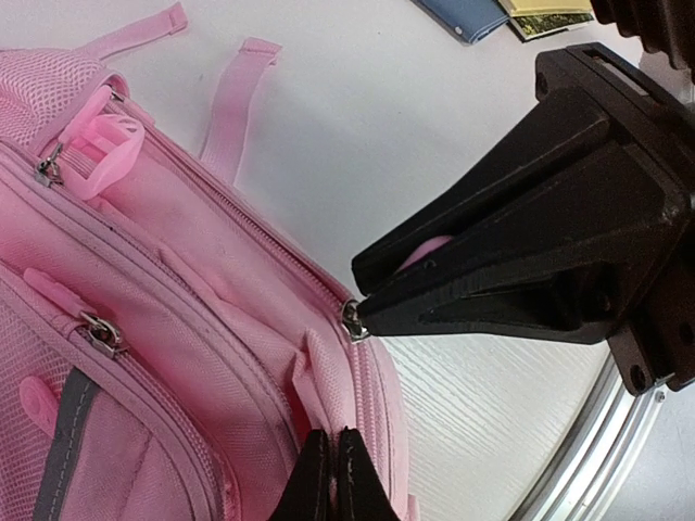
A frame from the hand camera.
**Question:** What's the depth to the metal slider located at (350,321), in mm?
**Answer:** 101 mm.

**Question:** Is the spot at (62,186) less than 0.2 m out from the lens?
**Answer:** Yes.

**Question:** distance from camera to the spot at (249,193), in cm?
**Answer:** 21.0 cm.

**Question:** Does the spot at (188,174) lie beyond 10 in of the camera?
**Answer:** No.

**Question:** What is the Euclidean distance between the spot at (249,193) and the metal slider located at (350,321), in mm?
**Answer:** 134 mm.

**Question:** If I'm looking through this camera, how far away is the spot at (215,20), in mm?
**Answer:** 223 mm.

